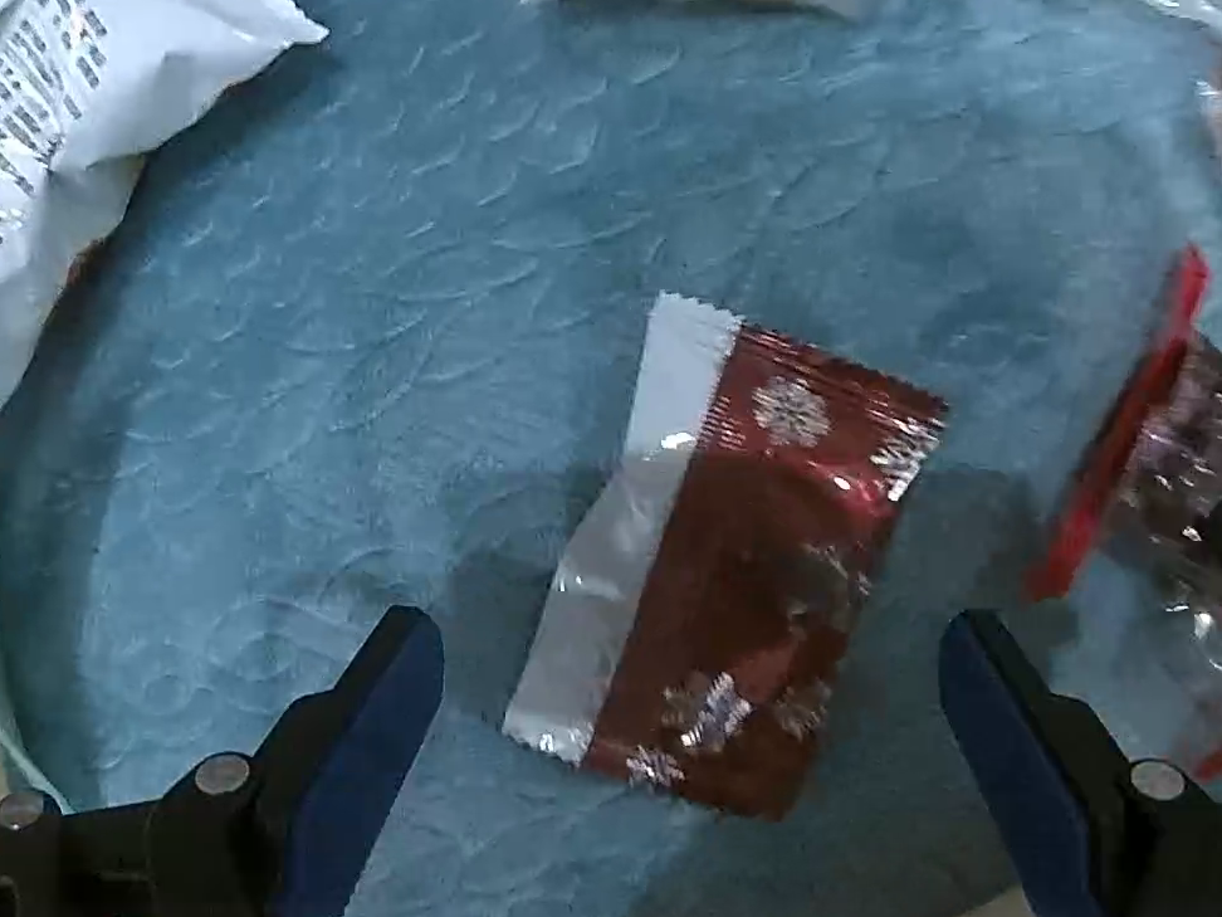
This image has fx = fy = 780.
### Shifting my gaze from the white packet at (82, 44) to the dark red foil snack packet at (710, 589) in this shot, do my eyes move left or right?
Right.

### If the image is read out row by row starting from the top, is the white packet at (82, 44) reached before the dark red foil snack packet at (710, 589)?
Yes.

### If the white packet at (82, 44) is handed over to where the dark red foil snack packet at (710, 589) sits, which way does it travel in the image, left or right?
Right.

### Ranked by vertical place in the image, with rank 1 nearest the top edge, which of the white packet at (82, 44) or the dark red foil snack packet at (710, 589) has the higher-numbered rank?
The dark red foil snack packet.

